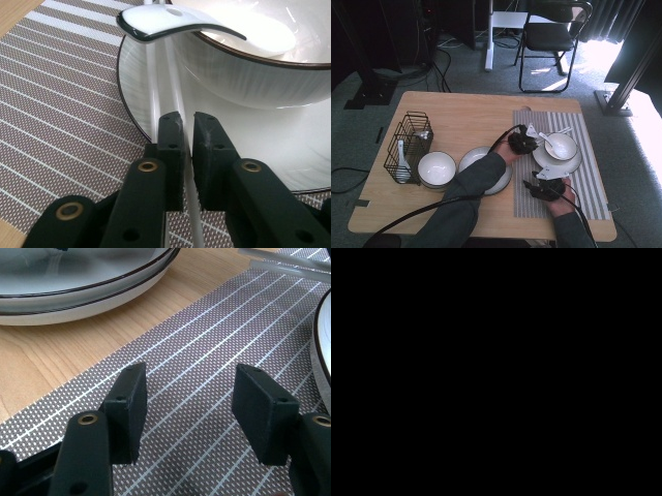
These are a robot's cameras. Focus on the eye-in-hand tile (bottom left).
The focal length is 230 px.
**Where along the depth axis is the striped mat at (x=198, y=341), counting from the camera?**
14.3 cm.

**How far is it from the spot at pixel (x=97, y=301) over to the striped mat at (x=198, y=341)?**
6.4 cm.

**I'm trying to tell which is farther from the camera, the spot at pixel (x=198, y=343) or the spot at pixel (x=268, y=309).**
The spot at pixel (x=268, y=309).

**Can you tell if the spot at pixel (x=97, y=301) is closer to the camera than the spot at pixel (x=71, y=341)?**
Yes.

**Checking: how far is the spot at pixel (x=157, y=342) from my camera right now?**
14.0 cm.

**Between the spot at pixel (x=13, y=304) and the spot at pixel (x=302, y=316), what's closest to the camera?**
The spot at pixel (x=13, y=304).

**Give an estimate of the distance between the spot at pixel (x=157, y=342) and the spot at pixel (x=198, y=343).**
2.5 cm.

